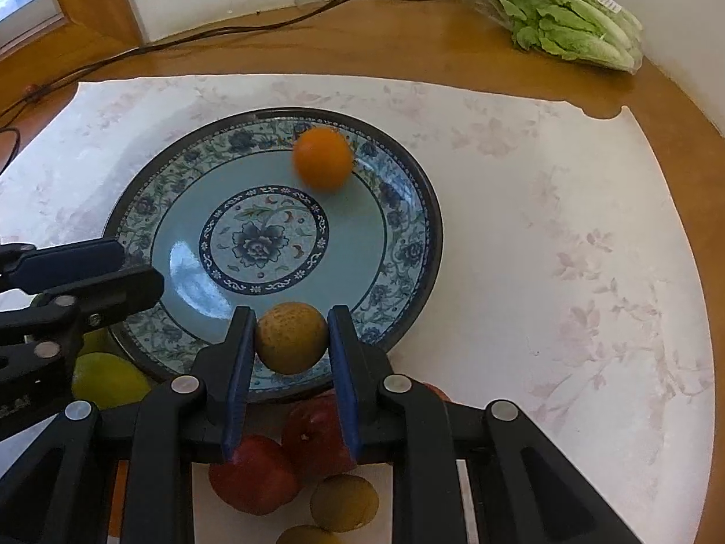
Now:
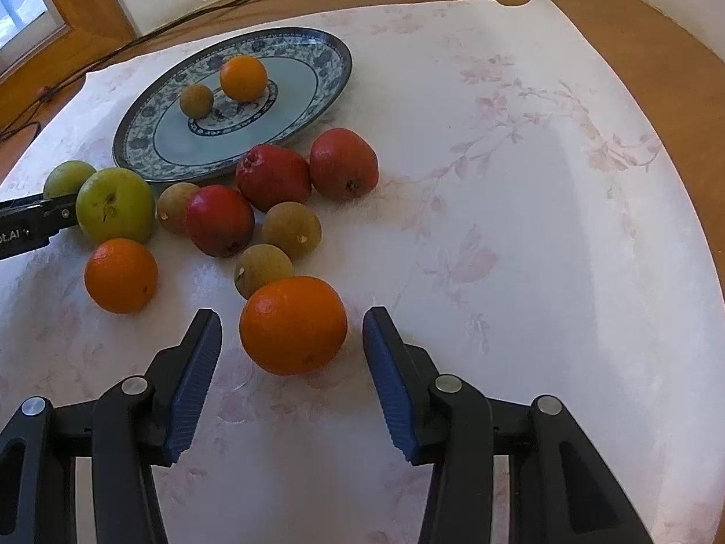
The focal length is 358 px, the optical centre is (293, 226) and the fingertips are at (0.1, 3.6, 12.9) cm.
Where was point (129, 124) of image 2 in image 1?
[120, 223]
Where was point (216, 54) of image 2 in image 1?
[243, 128]
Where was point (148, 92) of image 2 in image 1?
[148, 172]
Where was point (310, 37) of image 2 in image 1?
[374, 142]
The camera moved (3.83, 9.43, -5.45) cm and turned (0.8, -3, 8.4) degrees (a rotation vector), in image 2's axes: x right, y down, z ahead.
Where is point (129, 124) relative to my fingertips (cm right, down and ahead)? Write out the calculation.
In image 1: (120, 223)
Lens distortion: too large to triangulate
Depth by eye ≈ 24.9 cm
Right of the camera ≈ -12.7 cm
Down from the camera ≈ -7.9 cm
Offset = (right, down, depth) - fingertips = (-12.7, -7.9, 24.9) - (0.1, 3.6, 12.9) = (-12.8, -11.5, 12.0) cm
If I closed now, would that point be between the fingertips? no
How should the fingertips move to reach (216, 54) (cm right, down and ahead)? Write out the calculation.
In image 1: (243, 128)
Lens distortion: too large to triangulate
Depth by eye ≈ 28.3 cm
Right of the camera ≈ -6.8 cm
Down from the camera ≈ -15.1 cm
Offset = (right, down, depth) - fingertips = (-6.8, -15.1, 28.3) - (0.1, 3.6, 12.9) = (-6.9, -18.7, 15.4) cm
If I closed now, would that point be between the fingertips? no
